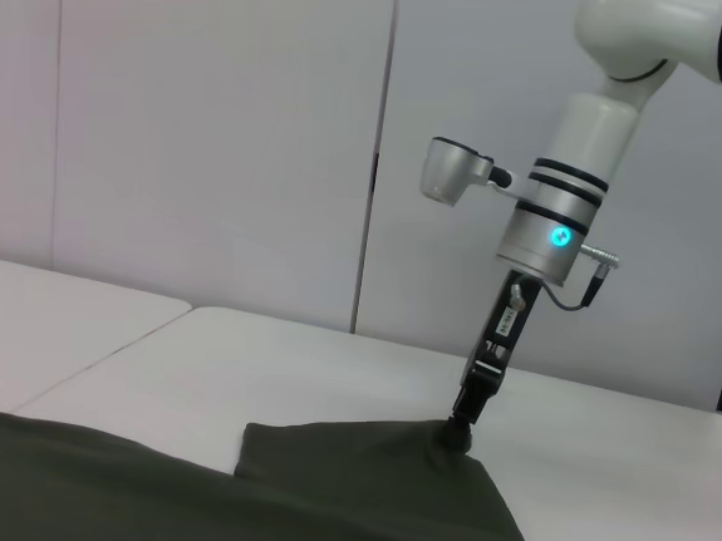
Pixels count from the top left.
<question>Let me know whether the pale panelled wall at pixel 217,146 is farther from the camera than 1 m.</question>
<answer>No</answer>
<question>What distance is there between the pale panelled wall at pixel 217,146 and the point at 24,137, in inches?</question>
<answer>About 9.4 in</answer>
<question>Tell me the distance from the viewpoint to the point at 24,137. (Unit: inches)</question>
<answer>About 35.2 in</answer>
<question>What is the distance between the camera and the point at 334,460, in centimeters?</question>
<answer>About 56.0 cm</answer>
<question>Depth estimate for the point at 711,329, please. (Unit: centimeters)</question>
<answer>About 77.5 cm</answer>
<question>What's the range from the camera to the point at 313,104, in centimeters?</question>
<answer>About 80.8 cm</answer>
